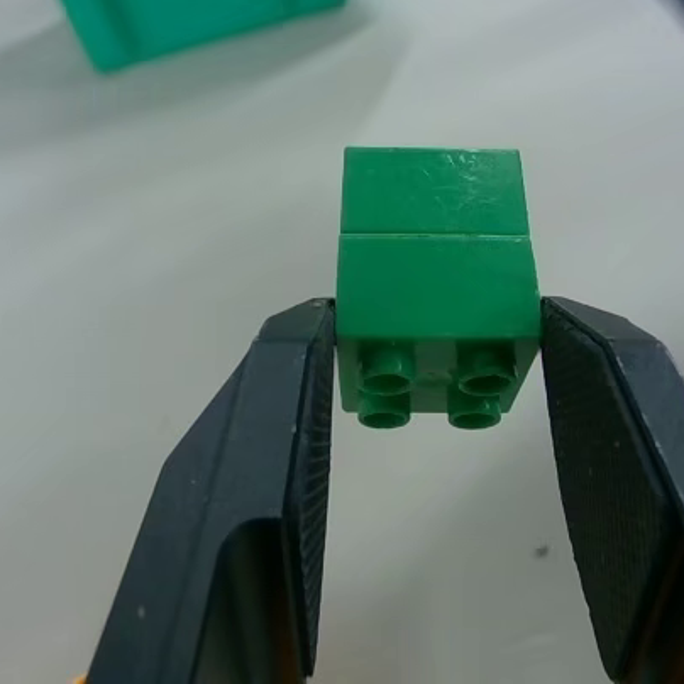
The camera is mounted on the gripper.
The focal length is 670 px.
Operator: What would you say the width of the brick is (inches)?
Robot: The width of the brick is 1 inch.
